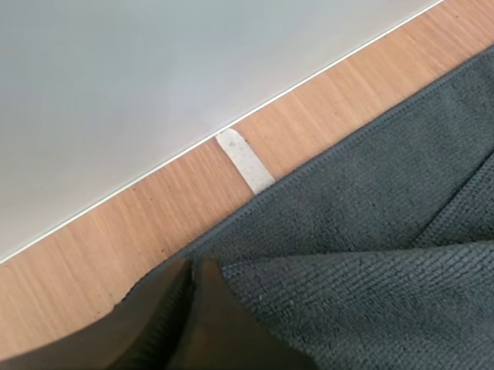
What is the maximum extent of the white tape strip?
It's about 0.032 m long.
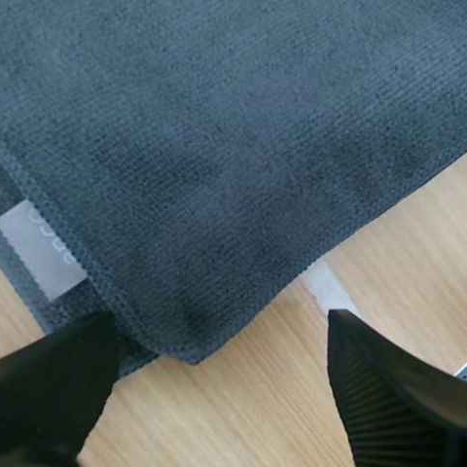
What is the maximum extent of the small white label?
It's about 0.033 m long.
